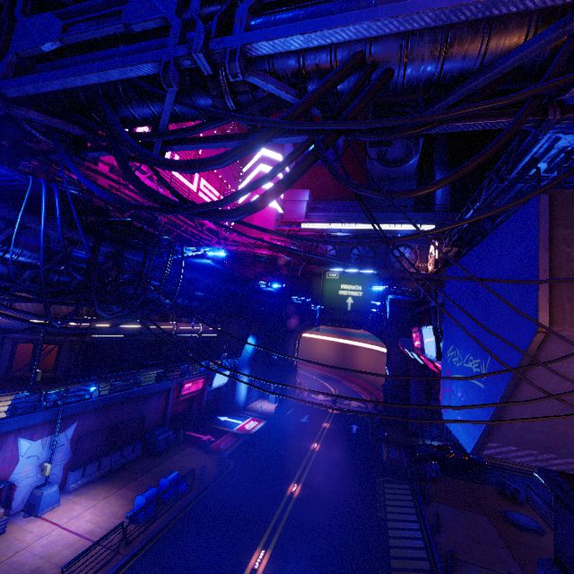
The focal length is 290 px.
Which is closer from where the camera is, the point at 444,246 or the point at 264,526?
the point at 264,526

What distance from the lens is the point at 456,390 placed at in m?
9.79

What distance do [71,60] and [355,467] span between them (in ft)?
88.9

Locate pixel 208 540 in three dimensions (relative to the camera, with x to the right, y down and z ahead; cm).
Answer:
(-373, 1203, 1362)

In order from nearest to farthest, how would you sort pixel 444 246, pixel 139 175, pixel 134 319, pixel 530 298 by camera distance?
pixel 530 298
pixel 134 319
pixel 139 175
pixel 444 246

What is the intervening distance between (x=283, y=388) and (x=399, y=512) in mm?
18608

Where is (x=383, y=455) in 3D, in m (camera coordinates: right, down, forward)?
(8.63, 15.05, 25.69)

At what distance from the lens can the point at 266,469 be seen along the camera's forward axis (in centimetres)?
2077

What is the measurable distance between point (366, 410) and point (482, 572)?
88.1 ft

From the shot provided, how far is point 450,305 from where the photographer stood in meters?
11.4

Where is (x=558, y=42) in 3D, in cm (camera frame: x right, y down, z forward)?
(337, -304, 357)

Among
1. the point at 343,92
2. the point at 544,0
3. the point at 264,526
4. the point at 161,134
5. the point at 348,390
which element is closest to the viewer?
the point at 544,0

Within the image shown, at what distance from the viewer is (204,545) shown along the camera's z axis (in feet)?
43.6

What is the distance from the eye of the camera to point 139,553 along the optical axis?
40.8 ft

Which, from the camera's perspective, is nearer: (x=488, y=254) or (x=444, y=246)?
(x=488, y=254)

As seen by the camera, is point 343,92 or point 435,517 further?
point 435,517

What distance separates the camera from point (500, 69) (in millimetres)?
3555

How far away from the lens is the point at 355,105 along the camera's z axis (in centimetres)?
421

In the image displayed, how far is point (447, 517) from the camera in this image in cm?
1738

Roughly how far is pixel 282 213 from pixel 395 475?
36902mm

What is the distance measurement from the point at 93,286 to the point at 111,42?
518 cm

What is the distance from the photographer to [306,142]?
13.9 ft

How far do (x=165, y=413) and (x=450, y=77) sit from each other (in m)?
26.1
